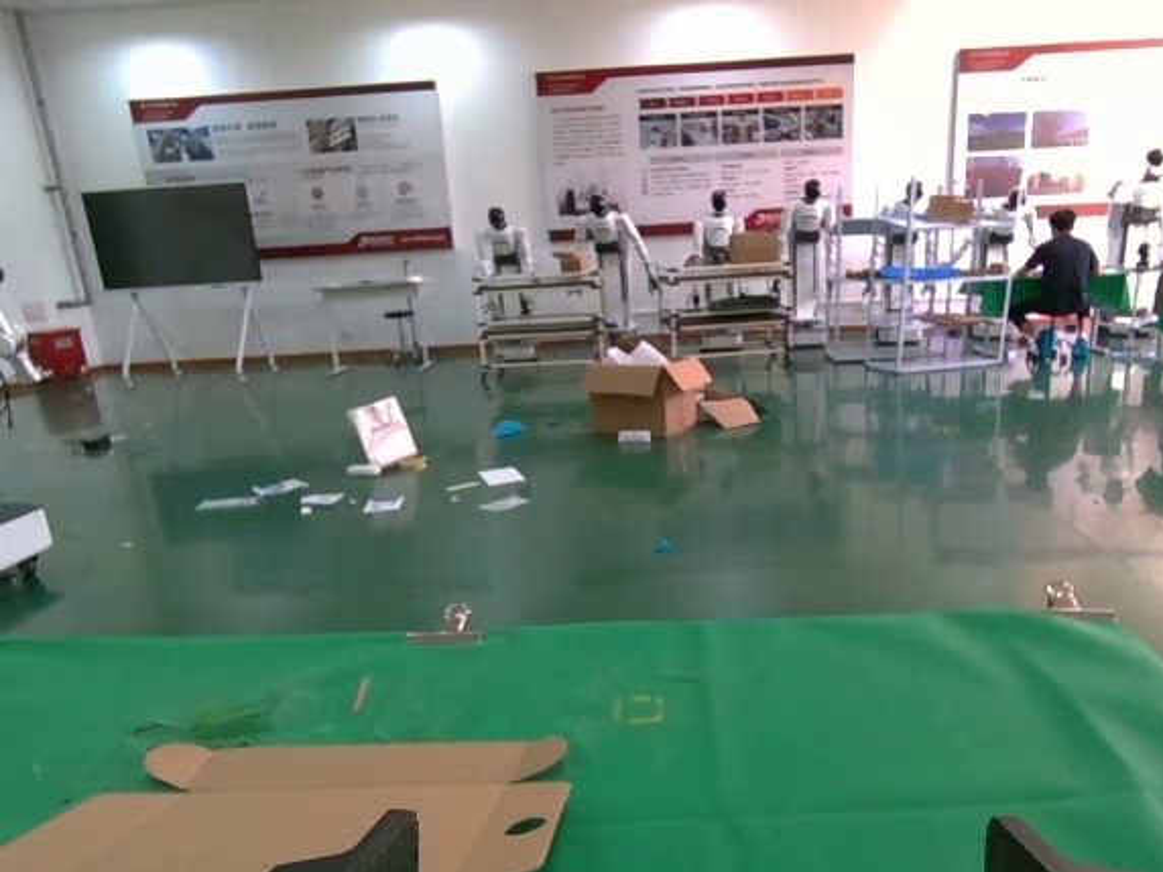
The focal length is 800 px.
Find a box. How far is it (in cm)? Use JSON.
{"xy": [635, 397], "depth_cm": 427.1}
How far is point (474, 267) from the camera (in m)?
6.55
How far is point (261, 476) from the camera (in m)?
4.07
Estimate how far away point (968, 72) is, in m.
5.87
